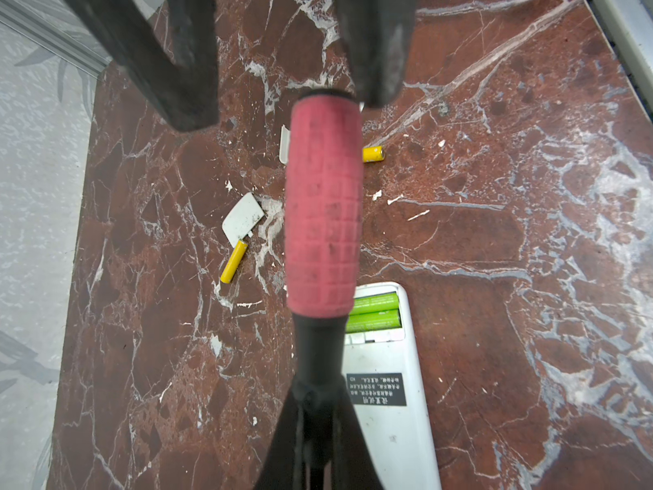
Input: How far into the scene is pixel column 412, row 82, counting from the camera?
[A] 108 millimetres
[B] 430 millimetres
[C] 216 millimetres
Output: C
Input: For the log: distance between pixel column 412, row 82 and pixel column 309, row 36?
[A] 81 millimetres
[B] 135 millimetres
Output: B
Input: Can you measure pixel column 585, row 439 to pixel column 167, row 290?
[A] 374 millimetres
[B] 208 millimetres
Output: A
Input: How far does pixel column 167, row 290 lie from the point of view of this shot?
[A] 533 millimetres
[B] 329 millimetres
Output: B
Input: Find the distance between pixel column 64, row 97 and pixel column 269, row 312.
[A] 1765 millimetres
[B] 1098 millimetres
[C] 684 millimetres
Output: C
Input: Tell me the distance between the camera and pixel column 309, row 36.
[A] 579 millimetres
[B] 282 millimetres
[C] 2430 millimetres
[D] 1186 millimetres
Output: B
Input: Which lies at the greater depth: pixel column 585, row 439 or pixel column 161, row 439?
[A] pixel column 585, row 439
[B] pixel column 161, row 439
Output: B
Input: Is pixel column 64, row 97 or pixel column 269, row 312 the nearer one?
[A] pixel column 269, row 312
[B] pixel column 64, row 97
Output: A
